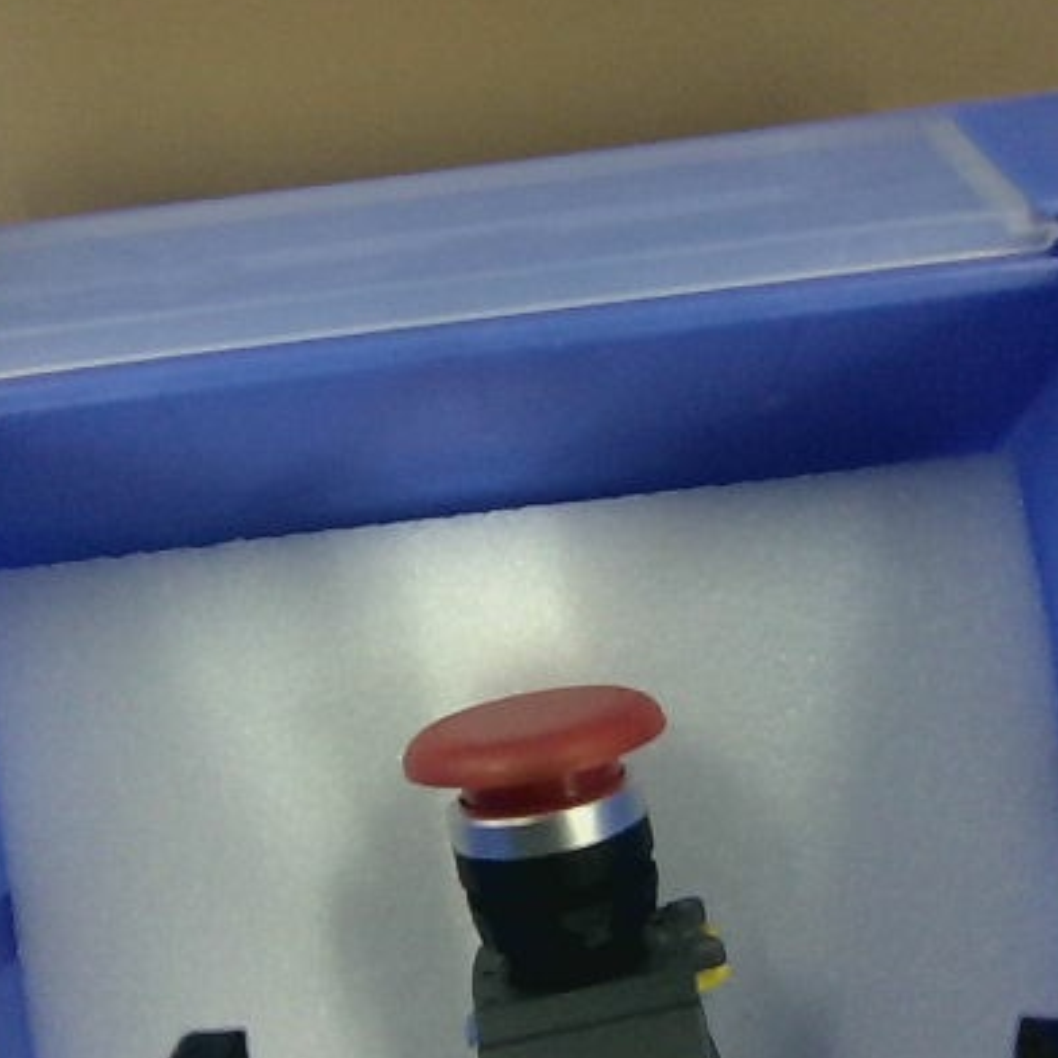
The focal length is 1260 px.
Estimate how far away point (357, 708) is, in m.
0.204
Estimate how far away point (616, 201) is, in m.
0.179
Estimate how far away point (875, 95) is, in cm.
23.3
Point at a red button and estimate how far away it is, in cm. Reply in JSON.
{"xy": [541, 751], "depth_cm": 17.4}
